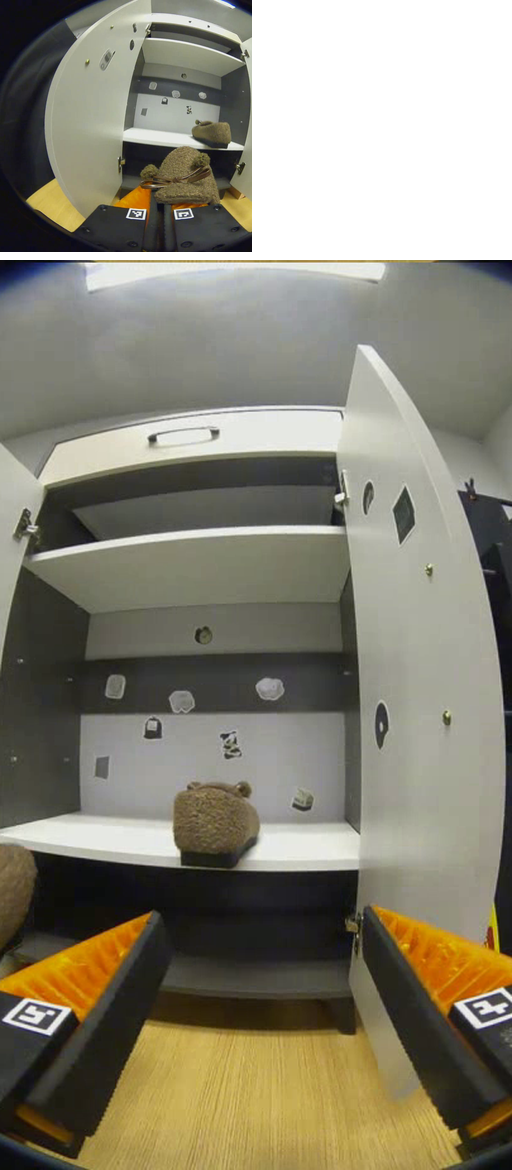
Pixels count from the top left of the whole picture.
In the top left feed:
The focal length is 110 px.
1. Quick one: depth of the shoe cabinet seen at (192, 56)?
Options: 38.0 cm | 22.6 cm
38.0 cm
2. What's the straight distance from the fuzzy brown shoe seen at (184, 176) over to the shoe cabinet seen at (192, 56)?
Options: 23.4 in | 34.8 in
23.4 in
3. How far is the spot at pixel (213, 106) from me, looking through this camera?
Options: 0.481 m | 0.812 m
0.481 m
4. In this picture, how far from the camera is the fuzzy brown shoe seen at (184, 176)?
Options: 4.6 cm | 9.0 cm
9.0 cm
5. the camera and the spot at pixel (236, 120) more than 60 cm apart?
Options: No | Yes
No
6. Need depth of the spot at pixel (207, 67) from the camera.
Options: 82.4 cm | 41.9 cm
41.9 cm
